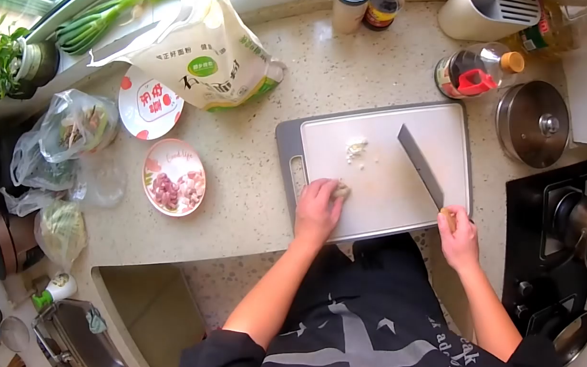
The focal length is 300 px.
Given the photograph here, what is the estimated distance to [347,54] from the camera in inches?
23.35

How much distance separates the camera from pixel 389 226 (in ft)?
2.083

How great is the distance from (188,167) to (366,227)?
43.9 centimetres

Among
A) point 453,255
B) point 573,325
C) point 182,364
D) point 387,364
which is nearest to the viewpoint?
point 387,364

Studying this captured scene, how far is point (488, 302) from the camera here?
0.400 m

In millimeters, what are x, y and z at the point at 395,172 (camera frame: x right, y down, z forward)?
(221, -23, 617)

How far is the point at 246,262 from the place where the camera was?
62.20 inches

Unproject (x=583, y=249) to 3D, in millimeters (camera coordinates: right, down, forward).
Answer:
(684, 175, 435)

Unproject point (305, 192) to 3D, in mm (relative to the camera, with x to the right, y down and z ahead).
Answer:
(23, 17, 591)

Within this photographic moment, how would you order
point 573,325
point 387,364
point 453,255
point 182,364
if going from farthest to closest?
point 573,325, point 453,255, point 182,364, point 387,364

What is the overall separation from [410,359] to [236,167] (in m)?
0.528

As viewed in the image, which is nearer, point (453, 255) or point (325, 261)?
point (453, 255)

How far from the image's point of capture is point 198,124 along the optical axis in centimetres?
66.3

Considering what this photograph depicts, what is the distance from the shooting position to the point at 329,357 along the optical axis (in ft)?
1.014

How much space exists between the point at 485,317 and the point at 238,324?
1.335 ft

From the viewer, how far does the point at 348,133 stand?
60.8 centimetres

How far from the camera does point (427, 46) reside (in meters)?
0.564

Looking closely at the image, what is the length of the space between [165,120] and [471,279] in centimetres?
73.5

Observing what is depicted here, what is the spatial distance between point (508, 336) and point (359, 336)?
0.269 meters

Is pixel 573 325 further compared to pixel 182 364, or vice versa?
pixel 573 325

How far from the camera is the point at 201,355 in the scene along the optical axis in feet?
1.145

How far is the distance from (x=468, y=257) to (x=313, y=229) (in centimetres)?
30.0
